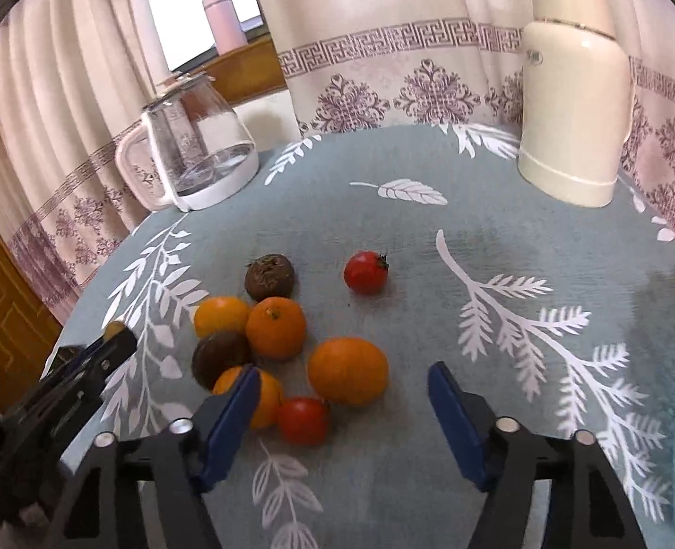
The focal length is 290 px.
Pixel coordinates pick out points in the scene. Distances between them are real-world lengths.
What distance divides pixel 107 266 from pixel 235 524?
1.360 ft

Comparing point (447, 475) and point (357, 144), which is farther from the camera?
point (357, 144)

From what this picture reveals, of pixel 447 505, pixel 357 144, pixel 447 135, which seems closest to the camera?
pixel 447 505

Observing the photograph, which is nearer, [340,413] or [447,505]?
[447,505]

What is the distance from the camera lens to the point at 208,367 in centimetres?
15.1

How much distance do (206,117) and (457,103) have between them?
0.390 metres

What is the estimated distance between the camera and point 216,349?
155 mm

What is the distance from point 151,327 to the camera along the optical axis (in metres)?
0.234

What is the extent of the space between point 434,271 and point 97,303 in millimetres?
400

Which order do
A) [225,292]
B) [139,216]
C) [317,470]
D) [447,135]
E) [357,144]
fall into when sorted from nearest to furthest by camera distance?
[317,470]
[225,292]
[447,135]
[357,144]
[139,216]

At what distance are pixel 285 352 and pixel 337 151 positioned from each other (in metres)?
0.314

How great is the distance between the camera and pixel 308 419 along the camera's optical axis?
0.128 meters

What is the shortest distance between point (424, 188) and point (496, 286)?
0.138 meters

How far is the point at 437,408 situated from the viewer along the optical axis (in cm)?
9.5

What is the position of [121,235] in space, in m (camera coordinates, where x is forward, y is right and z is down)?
(0.701, -0.654, -0.127)

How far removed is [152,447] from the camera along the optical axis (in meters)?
0.060

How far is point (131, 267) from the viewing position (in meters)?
0.323

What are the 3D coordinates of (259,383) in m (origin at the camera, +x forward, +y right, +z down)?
(0.109, -0.032, 0.043)

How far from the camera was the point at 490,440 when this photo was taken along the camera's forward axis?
6.4 cm

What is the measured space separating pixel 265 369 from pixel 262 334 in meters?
0.028

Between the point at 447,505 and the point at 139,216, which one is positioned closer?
the point at 447,505

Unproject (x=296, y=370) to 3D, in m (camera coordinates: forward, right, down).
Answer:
(0.172, -0.026, 0.059)

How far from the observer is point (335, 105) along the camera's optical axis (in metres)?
0.448
